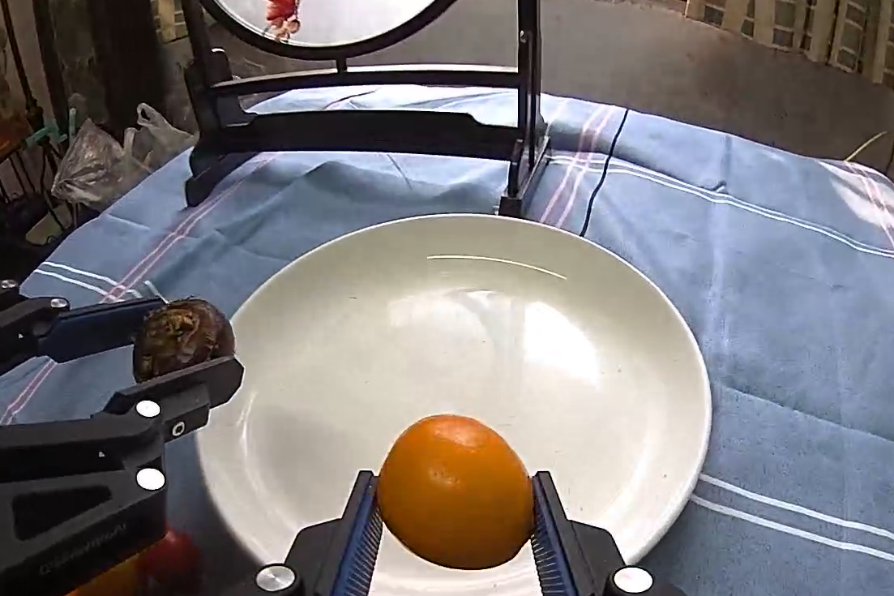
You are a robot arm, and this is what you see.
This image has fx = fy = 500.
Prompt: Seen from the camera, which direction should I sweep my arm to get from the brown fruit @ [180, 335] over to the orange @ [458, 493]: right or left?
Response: right

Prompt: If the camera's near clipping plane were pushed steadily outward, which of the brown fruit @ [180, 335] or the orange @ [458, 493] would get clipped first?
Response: the orange

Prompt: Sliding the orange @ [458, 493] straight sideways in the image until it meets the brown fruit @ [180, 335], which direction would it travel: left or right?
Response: left

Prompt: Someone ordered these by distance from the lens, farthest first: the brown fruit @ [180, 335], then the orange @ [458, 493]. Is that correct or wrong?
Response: correct

